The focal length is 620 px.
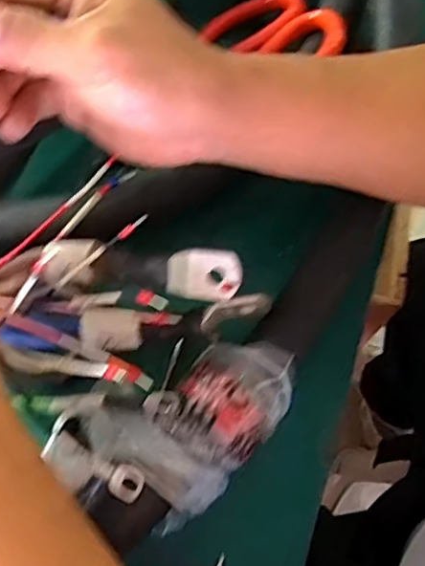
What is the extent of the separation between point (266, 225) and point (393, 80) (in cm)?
10.4

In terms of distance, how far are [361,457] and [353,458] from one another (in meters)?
0.037

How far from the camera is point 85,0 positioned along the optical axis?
27.2 cm

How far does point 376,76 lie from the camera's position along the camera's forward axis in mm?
312

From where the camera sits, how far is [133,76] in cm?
27.1

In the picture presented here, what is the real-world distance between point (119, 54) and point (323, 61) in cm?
10.6

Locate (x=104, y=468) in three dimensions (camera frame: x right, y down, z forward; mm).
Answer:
(-51, 88, 296)

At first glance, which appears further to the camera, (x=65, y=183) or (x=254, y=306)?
(x=65, y=183)

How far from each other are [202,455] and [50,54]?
0.198m

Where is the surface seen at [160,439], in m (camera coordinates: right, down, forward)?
(-0.025, 0.076, 0.301)

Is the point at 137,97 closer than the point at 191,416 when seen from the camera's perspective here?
Yes

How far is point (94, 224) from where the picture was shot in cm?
38.8

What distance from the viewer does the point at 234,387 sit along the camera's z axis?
306mm

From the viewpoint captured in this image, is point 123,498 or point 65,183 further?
point 65,183

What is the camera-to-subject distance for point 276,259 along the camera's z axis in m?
0.369

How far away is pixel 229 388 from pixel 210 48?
0.535 feet

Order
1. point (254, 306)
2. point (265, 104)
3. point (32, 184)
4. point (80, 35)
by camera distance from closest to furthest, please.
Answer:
1. point (80, 35)
2. point (265, 104)
3. point (254, 306)
4. point (32, 184)

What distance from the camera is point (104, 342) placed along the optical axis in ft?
1.095

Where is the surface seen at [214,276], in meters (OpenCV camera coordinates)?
(0.001, -0.003, 0.317)

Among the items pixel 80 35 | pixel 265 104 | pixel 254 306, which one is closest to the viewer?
pixel 80 35

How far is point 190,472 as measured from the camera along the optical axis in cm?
29.5

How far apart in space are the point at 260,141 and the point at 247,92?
2.6cm

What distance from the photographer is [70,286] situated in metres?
0.325
